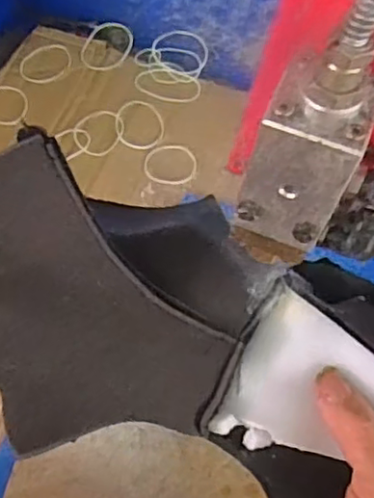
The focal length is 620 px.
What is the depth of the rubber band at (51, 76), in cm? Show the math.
Opposite edges: (19, 64), (72, 64)
True size ~ 5.6 cm
Apparent size = 72 - 19 = 53 px
Depth = focal length * true size / apparent size = 620 * 5.6 / 53 = 65.5 cm
